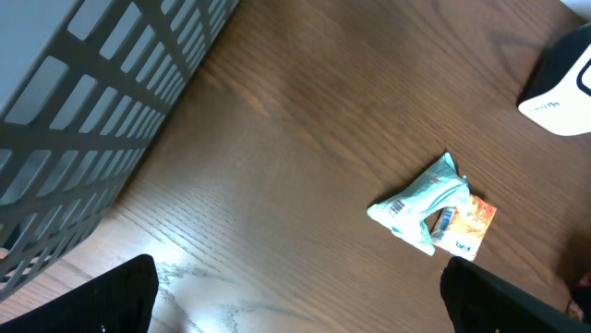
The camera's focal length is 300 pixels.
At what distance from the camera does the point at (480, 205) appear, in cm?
about 36.0 centimetres
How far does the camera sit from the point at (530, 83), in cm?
about 40.4 centimetres
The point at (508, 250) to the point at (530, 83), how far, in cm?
about 22.8 centimetres
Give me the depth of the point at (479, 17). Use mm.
about 392 millimetres
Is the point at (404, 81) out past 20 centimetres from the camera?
yes
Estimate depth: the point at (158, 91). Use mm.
about 223 millimetres
